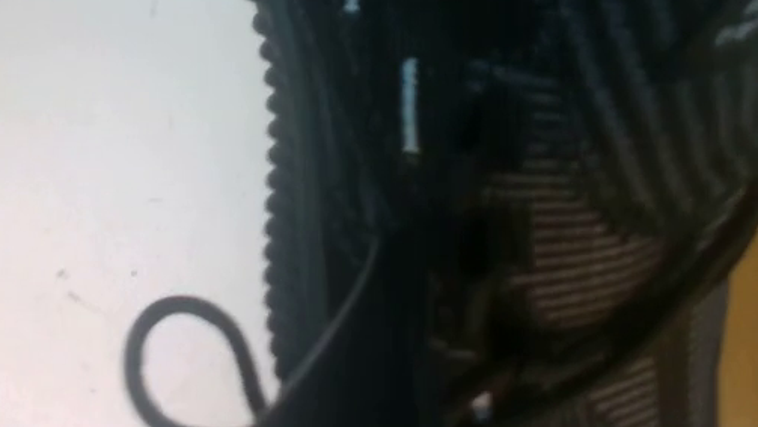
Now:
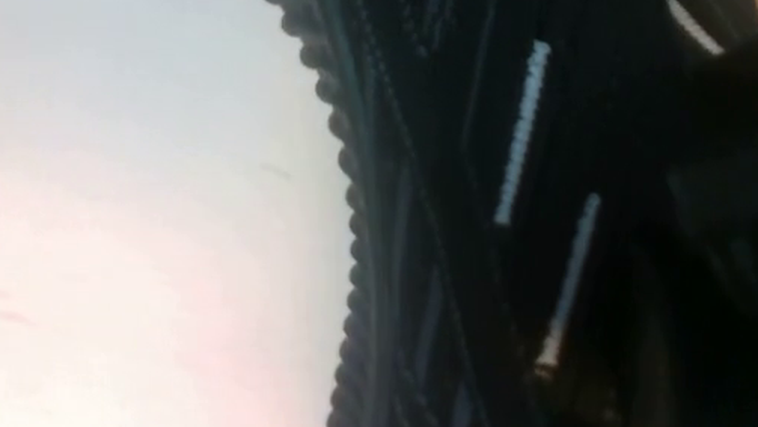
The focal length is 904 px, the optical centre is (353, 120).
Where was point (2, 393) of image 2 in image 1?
[44, 354]
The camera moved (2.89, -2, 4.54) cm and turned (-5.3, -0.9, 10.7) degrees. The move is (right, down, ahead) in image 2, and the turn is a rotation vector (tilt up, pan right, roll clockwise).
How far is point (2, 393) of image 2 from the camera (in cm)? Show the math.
In image 1: (44, 354)
Lens distortion: small
Corrected for the turn = (44, 354) rotated by (5.3, 0.9, -10.7) degrees = (106, 316)
Parallax in x = 106 − 2 = 104 px
Pixels from centre = 106 − 353 = -247 px
Depth = (focal length × move right − pixels from centre × move ahead) / parallax = (904 × 2.89 − (-247) × 4.54) / 104 = (2612.56 − (-1121.38)) / 104 = 3733.94 / 104 = 35.9 cm
